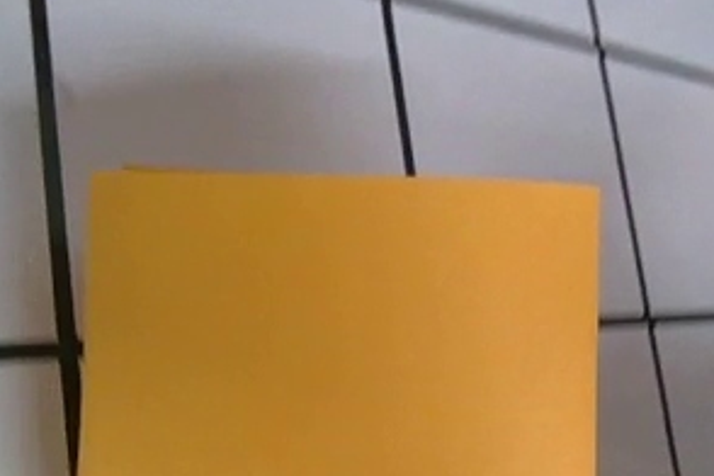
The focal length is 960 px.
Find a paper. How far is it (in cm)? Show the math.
Pixel: (338, 382)
Endpoints: (81, 454), (593, 461)
Span in the image = sqrt((593 - 81)^2 + (461 - 454)^2) = 512 px
Physical span: about 9.1 cm
Depth = focal length * physical span / span in the image = 960 * 9.1 / 512 = 17.1 cm
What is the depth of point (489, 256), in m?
0.177
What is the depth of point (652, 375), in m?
0.329
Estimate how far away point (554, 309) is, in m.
0.178
